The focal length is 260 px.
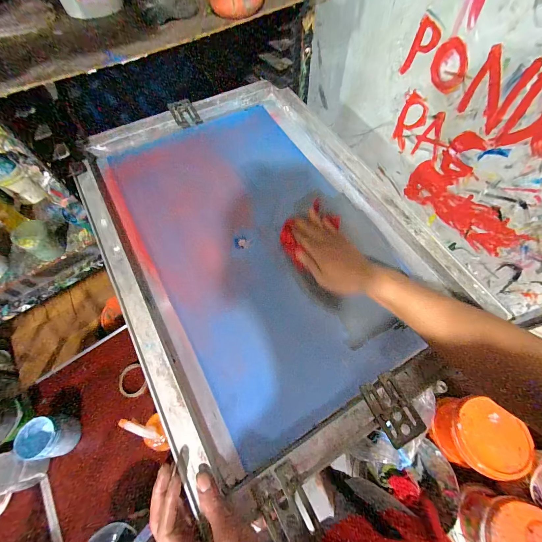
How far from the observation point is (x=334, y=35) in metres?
0.796

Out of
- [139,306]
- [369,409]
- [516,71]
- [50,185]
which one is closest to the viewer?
[369,409]

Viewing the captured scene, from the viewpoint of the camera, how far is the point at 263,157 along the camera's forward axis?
0.561 meters

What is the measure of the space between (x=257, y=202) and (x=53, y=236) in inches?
30.96

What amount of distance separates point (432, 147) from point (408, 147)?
75mm

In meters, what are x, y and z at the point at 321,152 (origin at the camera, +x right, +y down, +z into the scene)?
(0.112, -0.262, 0.565)

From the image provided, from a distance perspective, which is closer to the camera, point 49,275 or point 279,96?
point 279,96

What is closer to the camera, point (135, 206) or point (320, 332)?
point (320, 332)

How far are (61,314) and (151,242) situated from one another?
4.395ft

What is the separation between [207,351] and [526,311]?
86.6cm

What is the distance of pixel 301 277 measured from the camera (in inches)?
16.55

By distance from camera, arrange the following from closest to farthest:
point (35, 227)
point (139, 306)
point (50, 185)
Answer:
point (139, 306) < point (50, 185) < point (35, 227)

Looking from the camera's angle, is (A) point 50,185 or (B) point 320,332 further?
(A) point 50,185

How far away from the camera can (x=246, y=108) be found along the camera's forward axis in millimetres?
614

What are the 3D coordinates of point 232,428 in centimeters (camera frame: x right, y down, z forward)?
(-5.2, 21.3, 34.6)

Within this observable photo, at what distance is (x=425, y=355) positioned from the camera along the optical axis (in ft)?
1.165

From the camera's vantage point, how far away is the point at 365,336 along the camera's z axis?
1.288ft

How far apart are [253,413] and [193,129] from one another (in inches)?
22.63

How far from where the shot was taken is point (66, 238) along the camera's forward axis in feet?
2.889

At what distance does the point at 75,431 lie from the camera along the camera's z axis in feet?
2.223

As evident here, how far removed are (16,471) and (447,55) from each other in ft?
4.724

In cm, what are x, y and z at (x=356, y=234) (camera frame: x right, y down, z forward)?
(16.2, -6.9, 48.1)

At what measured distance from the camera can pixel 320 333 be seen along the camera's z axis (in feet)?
1.309
